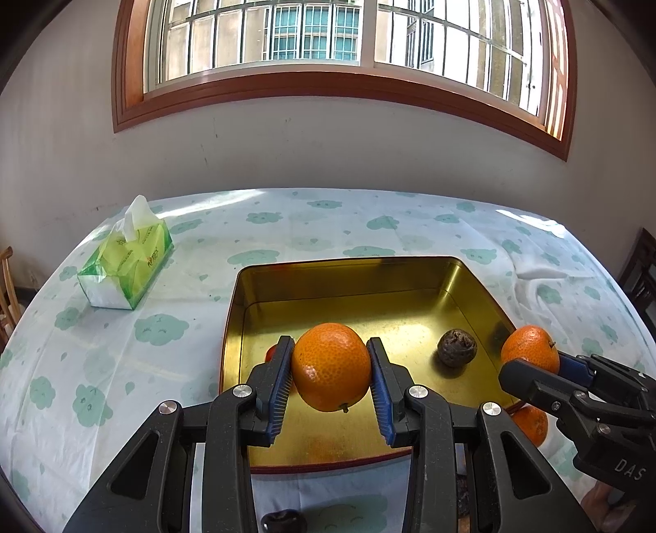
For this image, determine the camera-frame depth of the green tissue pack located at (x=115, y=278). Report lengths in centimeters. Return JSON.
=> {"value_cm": 20.9}
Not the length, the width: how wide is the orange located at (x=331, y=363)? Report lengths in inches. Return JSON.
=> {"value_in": 1.3}
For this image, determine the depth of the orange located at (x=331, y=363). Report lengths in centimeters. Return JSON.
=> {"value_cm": 9.5}
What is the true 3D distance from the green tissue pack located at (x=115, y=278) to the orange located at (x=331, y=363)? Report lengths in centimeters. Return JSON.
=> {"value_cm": 27.0}
